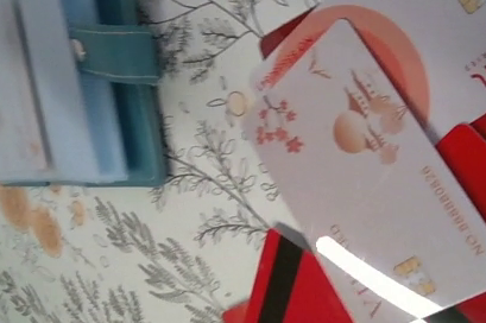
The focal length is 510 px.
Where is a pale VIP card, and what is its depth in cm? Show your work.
Location: (395, 228)
Edge pixels: (286, 73), (443, 307)
Span in pixels = √((443 - 286)² + (307 - 73)²) = 282 px
Real span ≈ 8.5 cm
Distance = focal length · real span / span in pixels = 510 · 8.5 / 282 = 15.4 cm
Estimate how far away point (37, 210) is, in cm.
30.3
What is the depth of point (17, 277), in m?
0.343
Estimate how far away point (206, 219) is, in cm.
20.9
